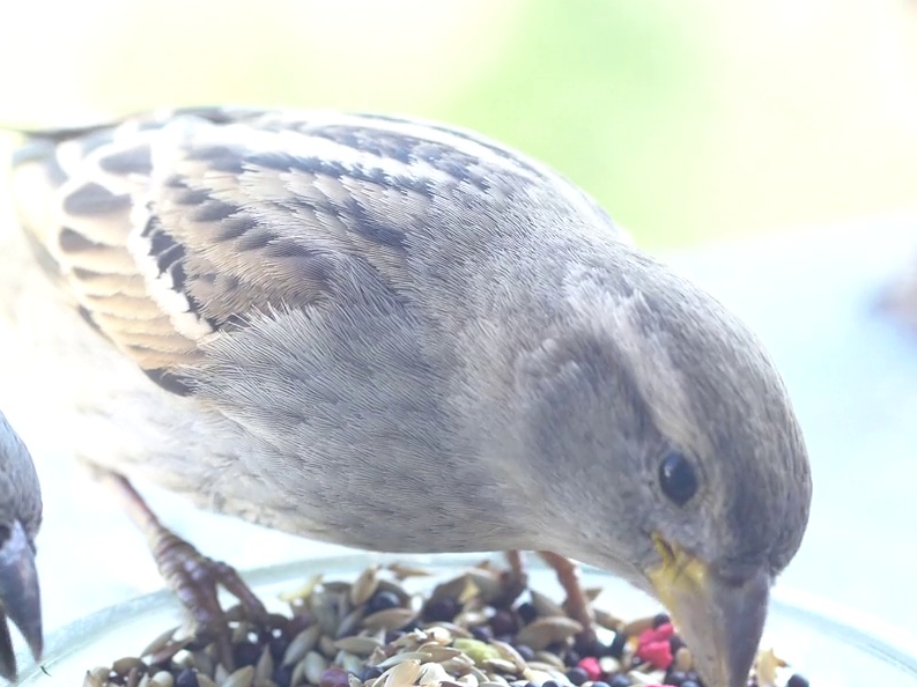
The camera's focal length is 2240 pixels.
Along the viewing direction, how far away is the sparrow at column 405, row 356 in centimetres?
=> 17.3 cm
